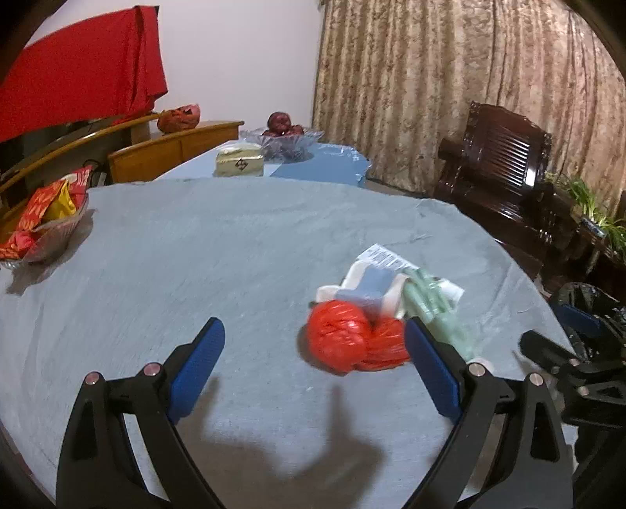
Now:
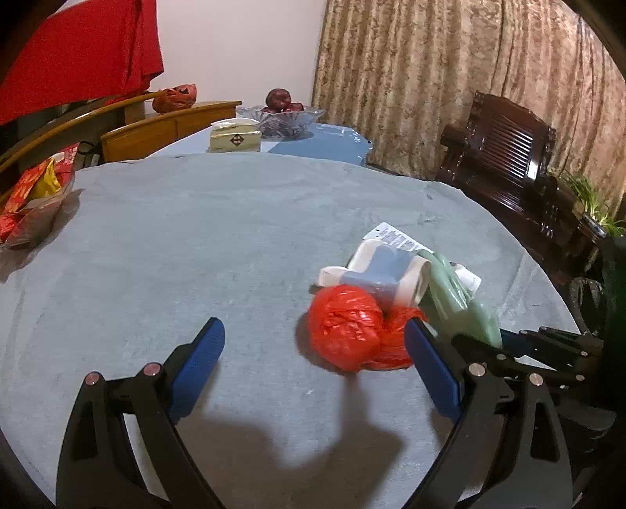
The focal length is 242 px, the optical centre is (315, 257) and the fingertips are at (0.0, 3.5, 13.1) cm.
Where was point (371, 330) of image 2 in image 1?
[359, 336]
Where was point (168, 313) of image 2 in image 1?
[187, 326]
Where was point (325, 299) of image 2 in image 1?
[320, 312]
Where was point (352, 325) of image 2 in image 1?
[343, 332]
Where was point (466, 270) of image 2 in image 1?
[450, 283]
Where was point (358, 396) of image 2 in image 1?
[349, 394]
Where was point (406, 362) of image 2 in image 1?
[391, 363]
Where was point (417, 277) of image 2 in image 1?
[399, 292]
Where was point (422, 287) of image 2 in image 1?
[402, 301]
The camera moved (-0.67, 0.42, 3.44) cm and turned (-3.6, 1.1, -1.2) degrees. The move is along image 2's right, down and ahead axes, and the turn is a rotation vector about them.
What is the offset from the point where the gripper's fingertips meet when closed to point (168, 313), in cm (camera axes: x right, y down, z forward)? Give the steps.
Same point in image 1: (187, 326)
Lens distortion: too large to triangulate
Depth by eye: about 17.0 cm
Right of the camera: about -12.1 cm
Down from the camera: about 4.6 cm
Offset = (right, down, depth) - fingertips = (-12.1, 4.6, 17.0) - (0.0, 3.5, 13.1) = (-12.1, 1.1, 3.9) cm
Is that point where the fingertips would close? no
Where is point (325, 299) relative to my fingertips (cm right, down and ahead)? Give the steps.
Same point in image 1: (320, 312)
Lens distortion: small
Without the rotation = (320, 312) rotated by (3.6, -1.1, 1.2) degrees = (314, 296)
Disparity in x = 314 - 325 = -11 px
Pixels from centre = 314 - 315 = -1 px
Depth = (focal length * move right - pixels from centre * move ahead) / disparity = (242 * (-0.67) - (-1) * 3.44) / (-11) = (-162.14 - (-3.44)) / (-11) = -158.7 / (-11) = 14.4 cm
Right of the camera = (x - centre x) * depth / focal length = (325 - 315) * 14.4 / 242 = 0.6 cm
Down from the camera = (y - centre y) * depth / focal length = (299 - 257) * 14.4 / 242 = 2.5 cm
Offset = (right, down, depth) - fingertips = (0.6, 2.5, 14.4) - (0.0, 3.5, 13.1) = (0.6, -1.0, 1.3) cm
Is that point where the fingertips would close? no
